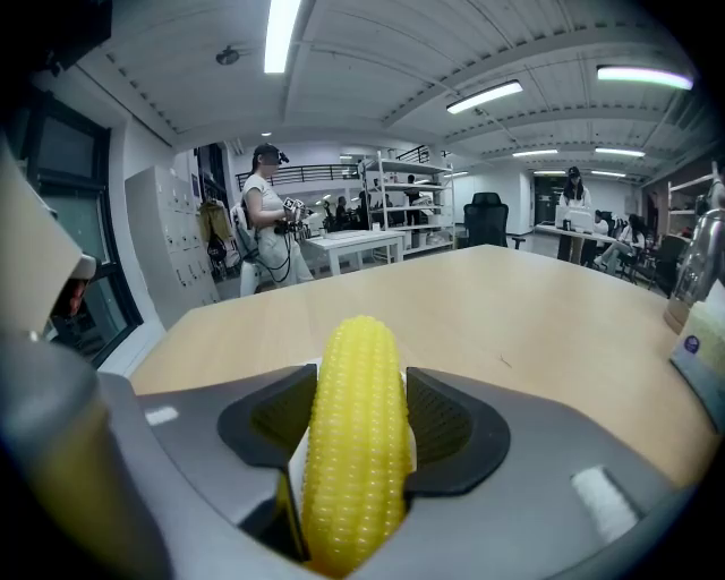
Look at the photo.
From the camera, how far is pixel 344,128? (Unit: m) Just the number. Answer: 2.50
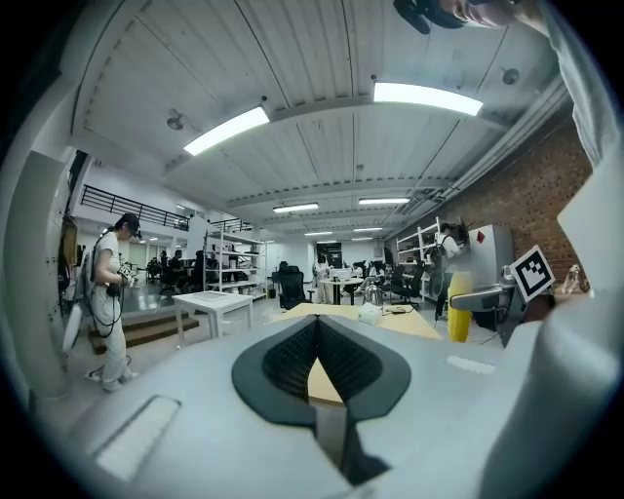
From the camera, how far is pixel 413,173? (Unit: m) Just the number. Answer: 2.56
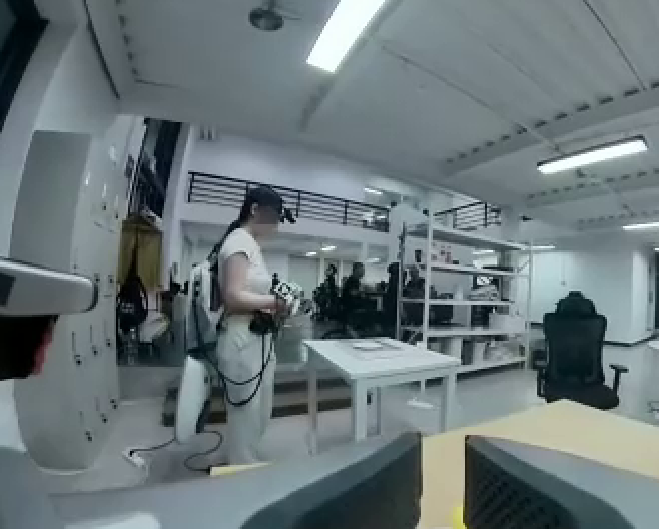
From the camera, how far is pixel 263,127? (Unit: m) Just the number. Answer: 3.24
